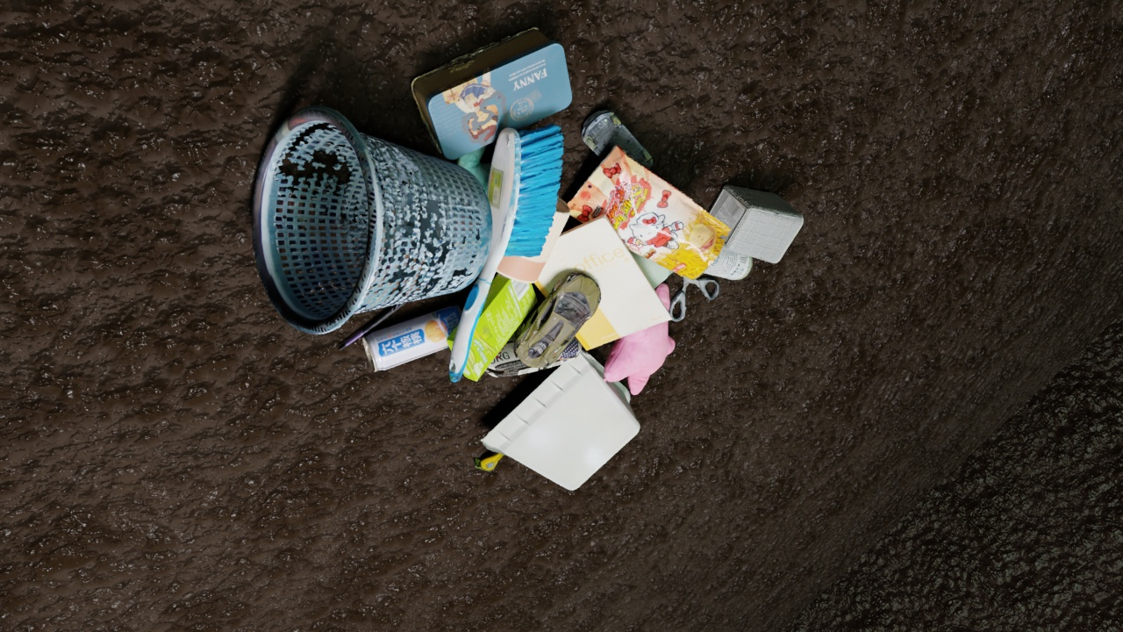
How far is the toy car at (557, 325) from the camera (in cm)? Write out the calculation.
Edge pixels: (590, 276), (523, 364)
Actual size ≈ 15.6 cm
Size in pixels = √((590 − 523)² + (364 − 276)²) = 111 px
Focal length ≈ 810 px
Distance = focal length × actual size ÷ size in pixels = 810 × 15.6 ÷ 111 = 113.8 cm
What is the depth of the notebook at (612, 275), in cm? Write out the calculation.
Edge pixels: (562, 234), (636, 332)
Actual size ≈ 17.5 cm
Size in pixels = √((636 − 562)² + (332 − 234)²) = 123 px
Distance = focal length × actual size ÷ size in pixels = 810 × 17.5 ÷ 123 = 115.2 cm
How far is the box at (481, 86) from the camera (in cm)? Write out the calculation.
Edge pixels: (422, 120), (564, 52)
Actual size ≈ 17.8 cm
Size in pixels = √((564 − 422)² + (120 − 52)²) = 157 px
Distance = focal length × actual size ÷ size in pixels = 810 × 17.8 ÷ 157 = 91.8 cm
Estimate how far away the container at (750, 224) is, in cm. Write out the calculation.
Edge pixels: (710, 210), (796, 235)
Actual size ≈ 14.0 cm
Size in pixels = √((796 − 710)² + (235 − 210)²) = 90 px
Distance = focal length × actual size ÷ size in pixels = 810 × 14.0 ÷ 90 = 126.0 cm
